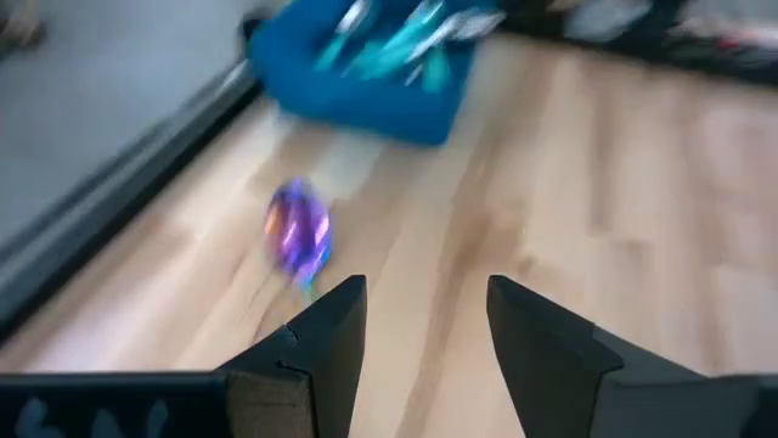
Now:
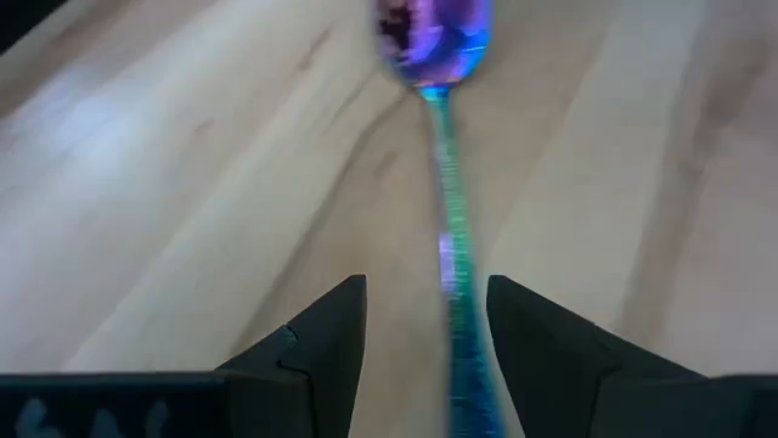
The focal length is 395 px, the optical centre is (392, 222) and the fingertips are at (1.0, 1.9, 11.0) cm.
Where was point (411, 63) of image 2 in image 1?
[291, 262]
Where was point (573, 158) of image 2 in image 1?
[382, 302]
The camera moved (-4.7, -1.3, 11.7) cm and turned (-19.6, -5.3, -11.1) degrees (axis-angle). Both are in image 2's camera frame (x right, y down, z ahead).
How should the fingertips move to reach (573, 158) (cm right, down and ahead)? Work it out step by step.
Match in image 1: (382, 302)
Lens distortion: small
Corrected for the turn = (382, 302) rotated by (19.6, 5.3, 11.1) degrees = (417, 166)
Disparity in x = 417 − 573 = -156 px
Pixels from centre = 417 − 392 = 25 px
Depth = (focal length × move right − pixels from centre × move ahead) ÷ disparity = (395 × (-4.7) − 25 × 11.7) ÷ (-156) = (-1856.5 − 292.5) ÷ (-156) = -2149 ÷ (-156) = 13.8 cm
Right of the camera = (x − centre x) × depth ÷ focal length = (573 − 392) × 13.8 ÷ 395 = 6.3 cm
Down from the camera = (y − centre y) × depth ÷ focal length = (158 − 222) × 13.8 ÷ 395 = -2.2 cm
Offset = (right, down, depth) − fingertips = (6.3, -2.2, 13.8) − (1.0, 1.9, 11.0) = (5.3, -4.1, 2.8) cm
Would the fingertips close on that exact spot? no
